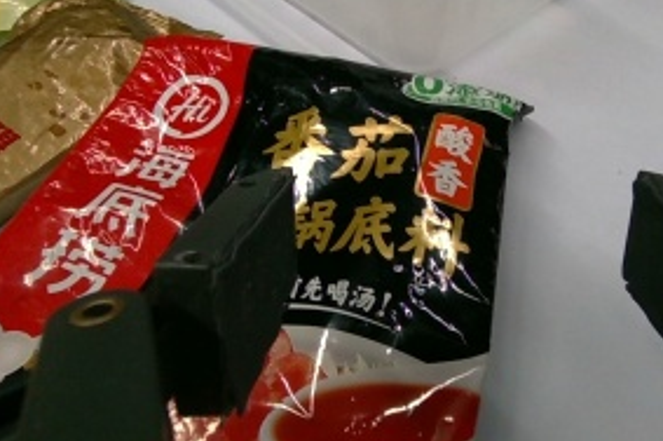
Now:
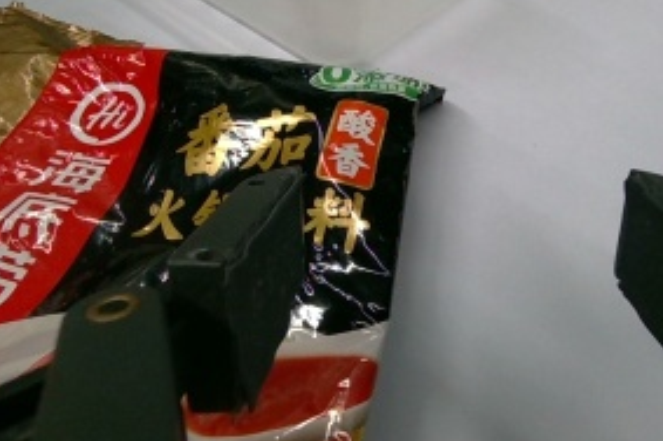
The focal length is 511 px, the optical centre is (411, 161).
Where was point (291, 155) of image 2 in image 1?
[387, 169]
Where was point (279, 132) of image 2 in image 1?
[374, 142]
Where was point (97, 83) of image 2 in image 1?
[180, 74]
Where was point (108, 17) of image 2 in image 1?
[182, 4]
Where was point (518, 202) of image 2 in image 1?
[605, 232]
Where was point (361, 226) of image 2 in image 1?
[461, 249]
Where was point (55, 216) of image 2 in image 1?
[142, 211]
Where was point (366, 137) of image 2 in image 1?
[464, 154]
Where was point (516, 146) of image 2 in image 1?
[600, 171]
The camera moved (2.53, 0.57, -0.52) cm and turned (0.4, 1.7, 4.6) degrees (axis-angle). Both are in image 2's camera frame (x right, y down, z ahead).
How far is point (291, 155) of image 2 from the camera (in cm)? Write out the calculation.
Same point in image 1: (387, 169)
Lens distortion: small
With the camera's turn undone = (387, 169) rotated by (-0.4, -1.7, -4.6) degrees = (373, 175)
Disparity in x = 373 - 291 = 82 px
Pixels from centre = 373 - 411 = -38 px
Depth = (focal length * move right - pixels from centre * move ahead) / disparity = (511 * 2.53 - (-38) * (-0.52)) / 82 = (1292.83 - 19.76) / 82 = 1273.07 / 82 = 15.5 cm
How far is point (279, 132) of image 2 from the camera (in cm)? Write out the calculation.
Same point in image 1: (374, 142)
Lens distortion: small
With the camera's turn undone = (374, 142) rotated by (-0.4, -1.7, -4.6) degrees = (357, 149)
Disparity in x = 357 - 279 = 78 px
Pixels from centre = 357 - 411 = -54 px
Depth = (focal length * move right - pixels from centre * move ahead) / disparity = (511 * 2.53 - (-54) * (-0.52)) / 78 = (1292.83 - 28.08) / 78 = 1264.75 / 78 = 16.2 cm
